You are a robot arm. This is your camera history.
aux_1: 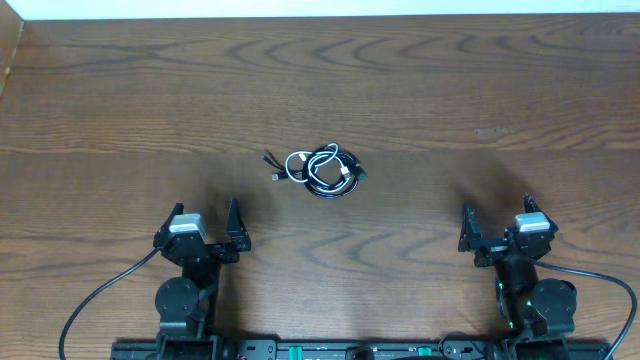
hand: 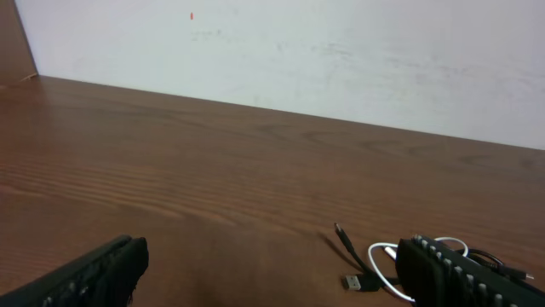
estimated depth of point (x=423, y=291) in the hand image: 8.0 centimeters
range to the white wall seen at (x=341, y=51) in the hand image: 53.9 centimeters
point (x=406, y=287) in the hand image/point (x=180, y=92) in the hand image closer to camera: point (x=406, y=287) in the hand image
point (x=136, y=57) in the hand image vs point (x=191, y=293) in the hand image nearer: point (x=191, y=293) in the hand image
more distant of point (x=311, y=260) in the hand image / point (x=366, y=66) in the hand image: point (x=366, y=66) in the hand image
